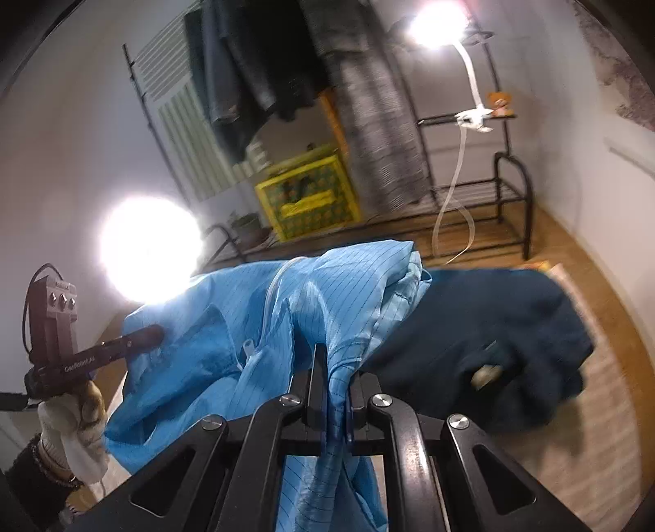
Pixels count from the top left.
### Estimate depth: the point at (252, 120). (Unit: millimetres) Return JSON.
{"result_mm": 654}

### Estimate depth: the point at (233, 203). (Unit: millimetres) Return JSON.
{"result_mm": 1166}

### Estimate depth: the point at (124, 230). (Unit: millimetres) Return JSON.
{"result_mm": 594}

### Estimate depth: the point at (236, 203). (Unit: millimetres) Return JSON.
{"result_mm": 1159}

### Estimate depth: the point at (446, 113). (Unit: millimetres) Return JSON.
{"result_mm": 933}

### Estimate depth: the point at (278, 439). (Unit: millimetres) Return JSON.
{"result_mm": 58}

